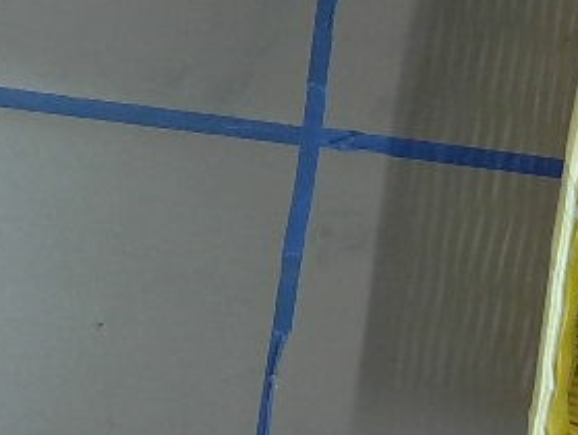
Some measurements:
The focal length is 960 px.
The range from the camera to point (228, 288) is 50 cm.
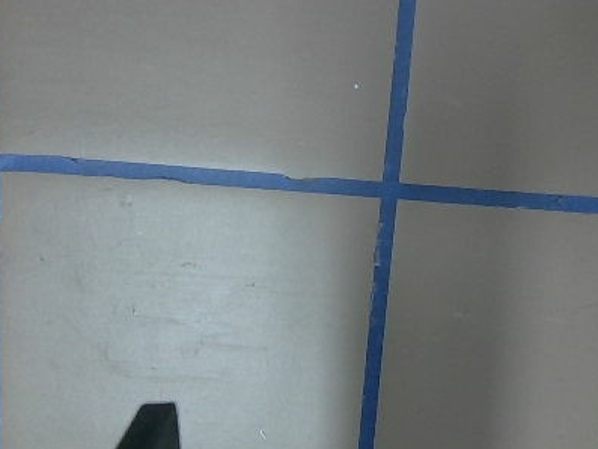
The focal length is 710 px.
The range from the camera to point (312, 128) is 42 cm.
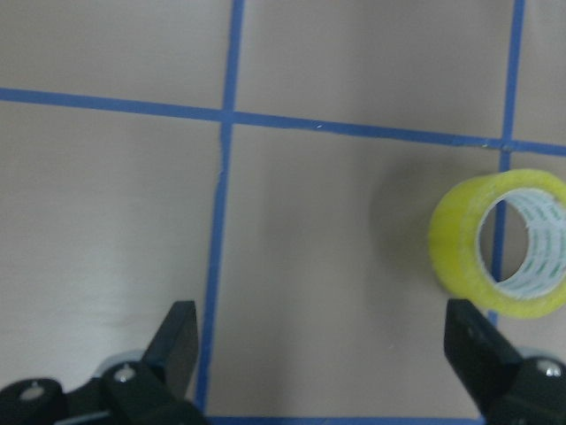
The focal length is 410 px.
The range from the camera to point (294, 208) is 34 cm.
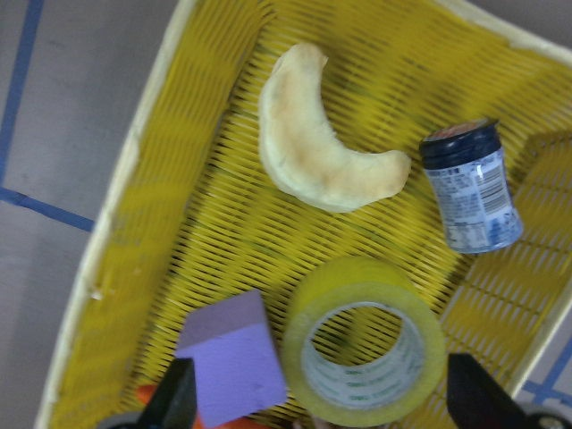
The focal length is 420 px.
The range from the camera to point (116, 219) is 25 cm.
